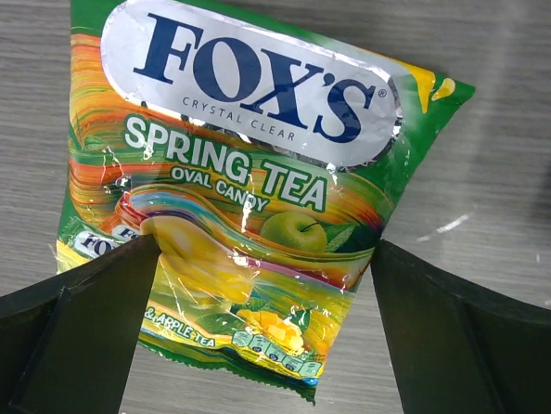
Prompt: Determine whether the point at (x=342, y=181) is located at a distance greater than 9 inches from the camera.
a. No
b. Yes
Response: a

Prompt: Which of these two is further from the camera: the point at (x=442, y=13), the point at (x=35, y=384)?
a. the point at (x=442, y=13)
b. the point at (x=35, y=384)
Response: a

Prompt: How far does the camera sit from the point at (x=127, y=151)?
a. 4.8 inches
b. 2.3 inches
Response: a

